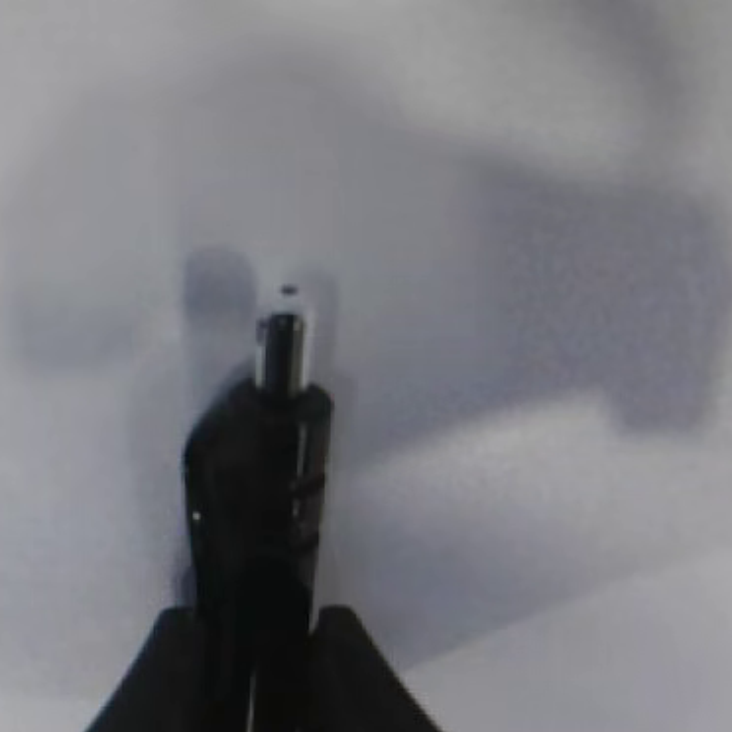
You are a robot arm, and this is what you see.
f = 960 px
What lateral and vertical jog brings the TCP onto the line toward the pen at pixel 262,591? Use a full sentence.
To aim the arm at the pen at pixel 262,591, jog it 1 millimeter right and 13 millimeters up.

